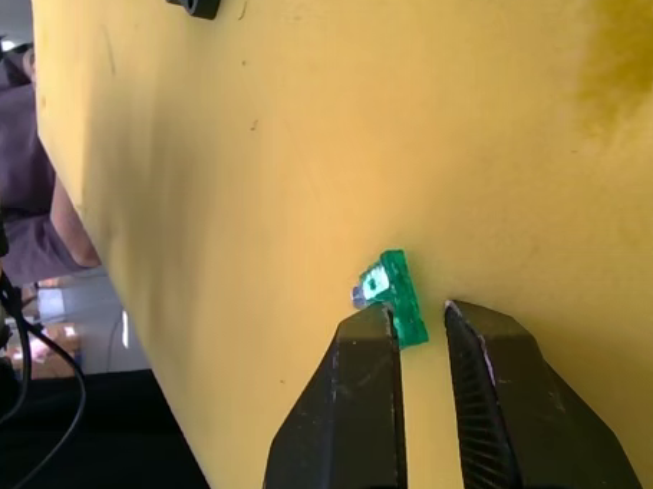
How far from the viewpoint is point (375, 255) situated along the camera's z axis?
0.386ft

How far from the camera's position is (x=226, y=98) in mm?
179

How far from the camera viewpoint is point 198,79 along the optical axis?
198mm

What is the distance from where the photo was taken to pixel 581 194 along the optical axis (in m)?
0.08

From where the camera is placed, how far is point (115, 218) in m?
0.31

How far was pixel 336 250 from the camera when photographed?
0.13 metres

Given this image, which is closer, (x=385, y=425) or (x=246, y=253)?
(x=385, y=425)

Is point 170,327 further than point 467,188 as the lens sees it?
Yes

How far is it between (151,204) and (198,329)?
0.07m

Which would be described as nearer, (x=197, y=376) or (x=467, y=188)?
(x=467, y=188)

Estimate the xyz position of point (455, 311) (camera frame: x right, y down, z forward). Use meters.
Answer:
(0.022, 0.012, 0.095)

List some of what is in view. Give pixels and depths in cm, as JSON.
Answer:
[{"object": "green fuse", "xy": [393, 294], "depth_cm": 10.9}]

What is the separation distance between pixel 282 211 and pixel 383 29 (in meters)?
0.06

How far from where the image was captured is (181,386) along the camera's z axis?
239 mm

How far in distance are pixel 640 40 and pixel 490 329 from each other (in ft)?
0.14

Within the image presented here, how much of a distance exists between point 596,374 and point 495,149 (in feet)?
0.12

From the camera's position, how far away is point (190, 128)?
20.9 centimetres

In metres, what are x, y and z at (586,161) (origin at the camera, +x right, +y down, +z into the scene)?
(0.036, -0.012, 0.076)
